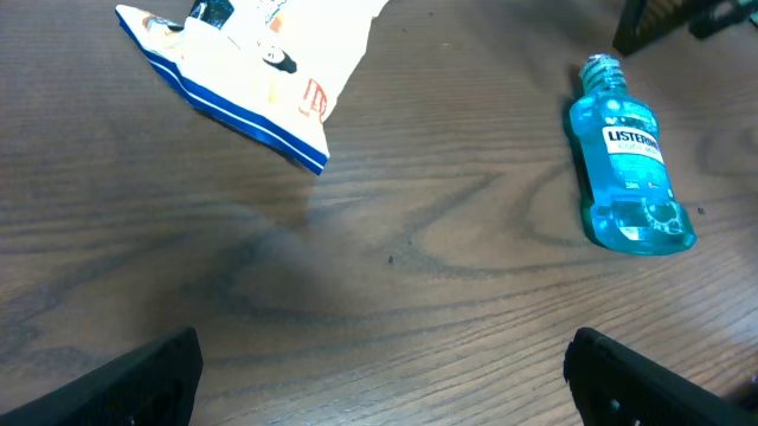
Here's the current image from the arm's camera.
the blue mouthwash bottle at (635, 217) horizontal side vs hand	right
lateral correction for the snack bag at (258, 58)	left: 7 centimeters
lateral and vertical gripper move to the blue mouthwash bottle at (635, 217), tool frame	right: 18 centimeters / down: 5 centimeters
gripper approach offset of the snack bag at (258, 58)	15 centimeters
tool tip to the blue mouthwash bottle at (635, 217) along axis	17 centimeters
